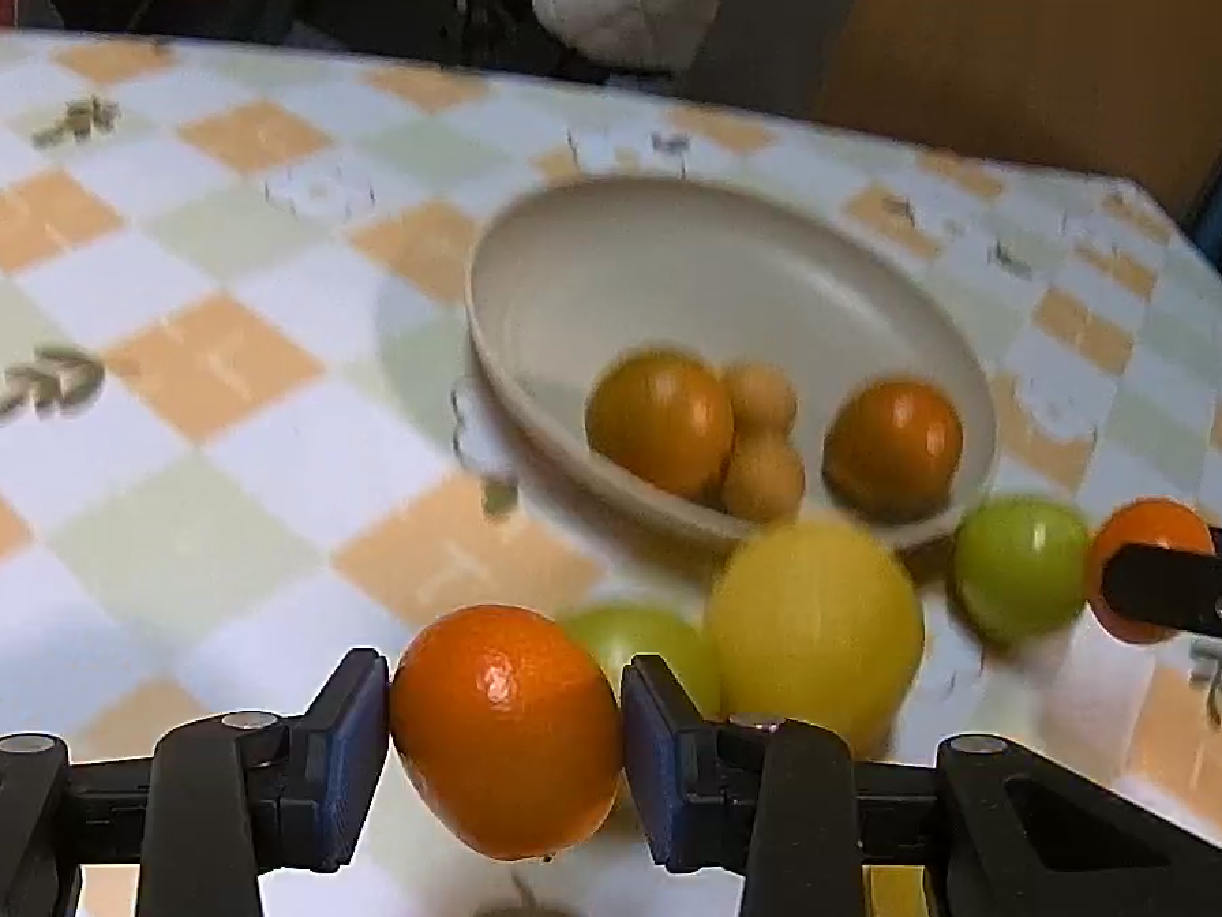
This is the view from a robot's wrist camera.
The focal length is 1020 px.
1. If the arm must stay on the far side of the yellow-green fruit near (813, 617) from the orange near (503, 715), which side of the yellow-green fruit near (813, 617) should it be on, left or right?
right
2. Does the yellow-green fruit near (813, 617) fall short of being as close to the camera as the orange near (503, 715)?
yes
3. In 'the yellow-green fruit near (813, 617) is ___ the camera than the orange near (503, 715)', which phrase, closer to or farther from, would make the sentence wrong?
closer to
4. From the viewpoint of someone facing the lens, which side is the orange near (503, 715) on when compared to the yellow-green fruit near (813, 617), left or right?
right
